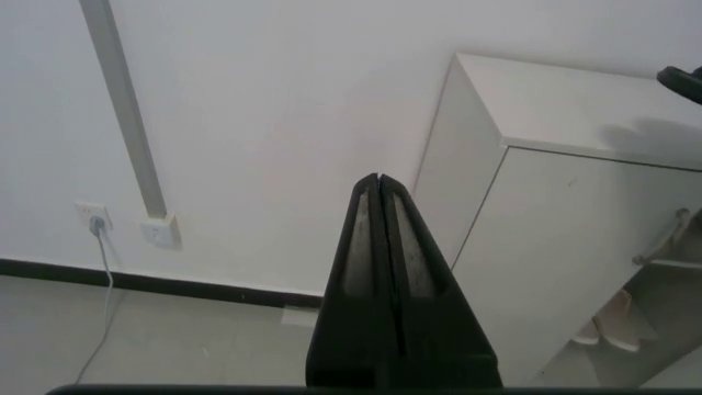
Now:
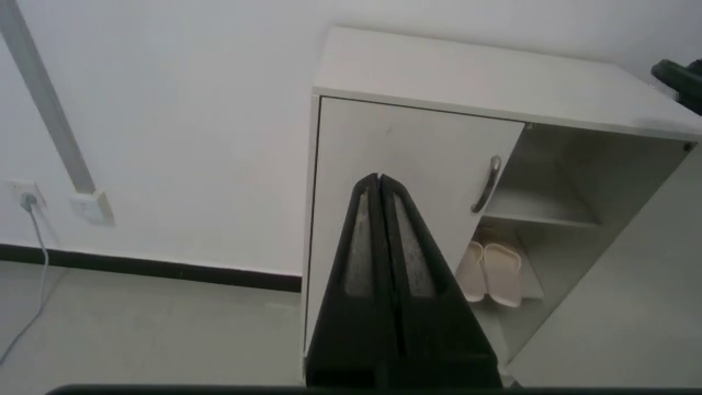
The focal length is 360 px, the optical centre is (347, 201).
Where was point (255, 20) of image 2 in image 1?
[367, 43]
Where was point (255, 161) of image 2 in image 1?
[342, 188]
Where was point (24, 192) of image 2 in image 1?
[93, 216]
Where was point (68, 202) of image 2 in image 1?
[137, 226]
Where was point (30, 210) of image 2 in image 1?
[98, 234]
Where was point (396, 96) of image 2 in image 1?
[595, 147]
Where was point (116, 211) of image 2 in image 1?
[186, 235]
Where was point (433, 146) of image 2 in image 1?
[616, 198]
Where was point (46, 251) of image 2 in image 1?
[110, 274]
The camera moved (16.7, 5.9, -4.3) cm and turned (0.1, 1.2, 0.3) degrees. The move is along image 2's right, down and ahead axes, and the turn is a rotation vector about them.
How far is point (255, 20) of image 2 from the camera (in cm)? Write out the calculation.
Match in image 1: (367, 43)
Lens distortion: small
With the camera's turn undone = (367, 43) rotated by (-0.1, -1.2, -0.3) degrees = (359, 44)
Disparity in x = 359 - 255 = 104 px
Pixels from centre = 359 - 347 = 12 px
Depth = (focal length × move right - pixels from centre × move ahead) / disparity = (360 × 16.7 - 12 × (-4.3)) / 104 = (6012 - (-51.6)) / 104 = 6063.6 / 104 = 58.3 cm
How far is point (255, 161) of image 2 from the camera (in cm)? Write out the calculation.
Match in image 1: (342, 188)
Lens distortion: small
With the camera's turn undone = (342, 188) rotated by (-0.1, -1.2, -0.3) degrees = (334, 189)
Disparity in x = 334 - 255 = 79 px
Pixels from centre = 334 - 347 = -13 px
Depth = (focal length × move right - pixels from centre × move ahead) / disparity = (360 × 16.7 - (-13) × (-4.3)) / 79 = (6012 - 55.9) / 79 = 5956.1 / 79 = 75.4 cm
